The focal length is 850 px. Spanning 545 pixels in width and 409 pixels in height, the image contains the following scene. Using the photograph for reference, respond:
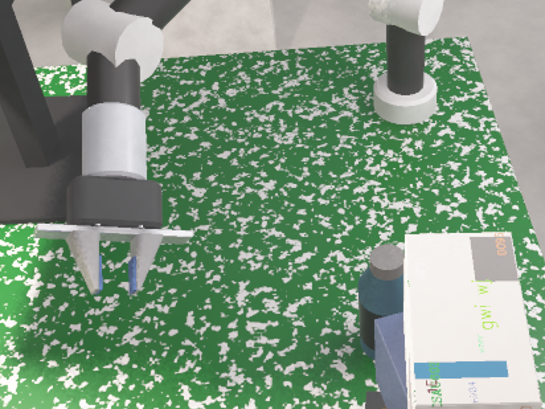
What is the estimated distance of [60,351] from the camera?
2.702 feet

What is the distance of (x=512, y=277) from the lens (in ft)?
1.521

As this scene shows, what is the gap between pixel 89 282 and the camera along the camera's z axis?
0.706 meters

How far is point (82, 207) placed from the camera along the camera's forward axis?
0.703 m

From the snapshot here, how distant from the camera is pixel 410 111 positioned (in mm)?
1002

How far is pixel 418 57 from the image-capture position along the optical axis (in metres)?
0.974

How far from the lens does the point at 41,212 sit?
3.125 feet

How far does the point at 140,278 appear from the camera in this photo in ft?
2.336
